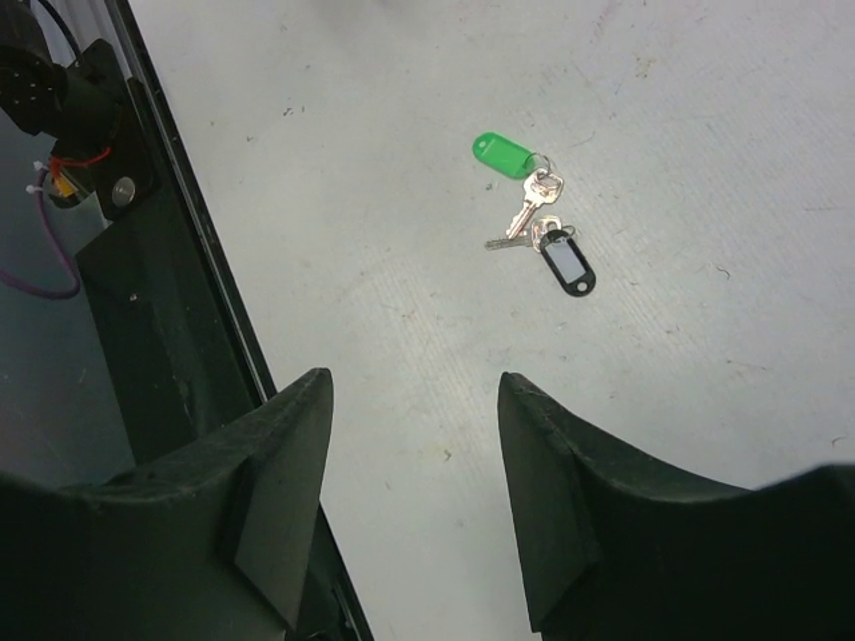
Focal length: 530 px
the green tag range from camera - 375 millimeters
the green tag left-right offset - Right by 53 millimeters
